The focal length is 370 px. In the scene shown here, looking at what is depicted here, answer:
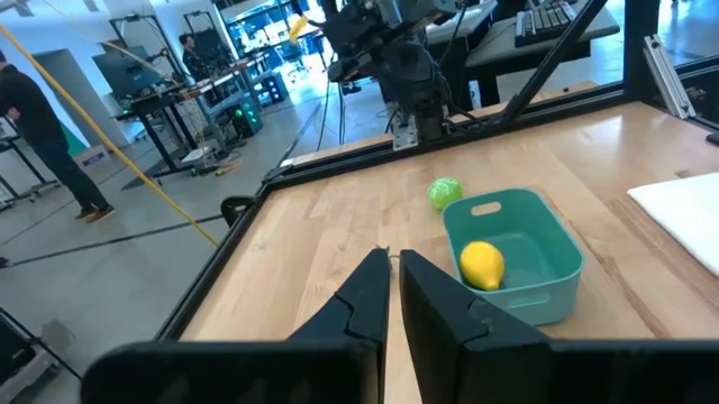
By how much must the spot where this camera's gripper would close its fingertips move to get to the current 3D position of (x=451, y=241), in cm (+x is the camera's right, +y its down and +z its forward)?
(8.5, 2.0, 28.1)

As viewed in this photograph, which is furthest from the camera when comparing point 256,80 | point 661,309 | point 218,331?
point 256,80

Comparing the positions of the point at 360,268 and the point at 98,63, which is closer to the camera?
the point at 360,268

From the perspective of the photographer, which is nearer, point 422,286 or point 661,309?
point 422,286

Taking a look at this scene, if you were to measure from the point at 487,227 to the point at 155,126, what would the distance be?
4.86 meters

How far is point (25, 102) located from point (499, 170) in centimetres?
379.1

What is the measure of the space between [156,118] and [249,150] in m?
1.06

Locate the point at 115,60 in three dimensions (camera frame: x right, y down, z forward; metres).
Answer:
(-2.404, -1.421, 3.503)

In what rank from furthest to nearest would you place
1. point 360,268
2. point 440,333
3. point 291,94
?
1. point 291,94
2. point 360,268
3. point 440,333

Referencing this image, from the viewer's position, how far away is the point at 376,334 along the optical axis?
0.06m

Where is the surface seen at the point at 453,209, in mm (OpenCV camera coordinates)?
(104, 4, 415)

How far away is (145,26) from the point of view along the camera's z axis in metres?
4.04

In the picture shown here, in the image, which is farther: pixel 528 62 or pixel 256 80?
pixel 256 80

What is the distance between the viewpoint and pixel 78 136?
16.469 feet

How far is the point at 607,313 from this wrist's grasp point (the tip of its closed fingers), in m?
0.29

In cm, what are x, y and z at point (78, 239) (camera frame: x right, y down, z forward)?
(-266.6, 31.6, 337.8)

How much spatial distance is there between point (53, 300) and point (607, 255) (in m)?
3.21

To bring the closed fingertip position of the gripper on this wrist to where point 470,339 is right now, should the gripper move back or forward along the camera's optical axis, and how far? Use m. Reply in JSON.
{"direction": "back", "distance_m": 0.051}

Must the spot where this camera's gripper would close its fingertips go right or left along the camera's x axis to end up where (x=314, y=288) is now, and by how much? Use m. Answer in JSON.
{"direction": "left", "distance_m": 0.071}

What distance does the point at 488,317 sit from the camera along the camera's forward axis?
0.216 feet

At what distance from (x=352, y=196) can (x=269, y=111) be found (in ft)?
17.03

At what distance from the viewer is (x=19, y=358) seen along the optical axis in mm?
1704

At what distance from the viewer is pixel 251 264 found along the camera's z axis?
0.56 metres

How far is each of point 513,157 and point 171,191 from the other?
391.4 cm

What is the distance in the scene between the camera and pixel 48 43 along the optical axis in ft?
13.80

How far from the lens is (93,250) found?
303.3 centimetres

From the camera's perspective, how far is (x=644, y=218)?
0.39 meters
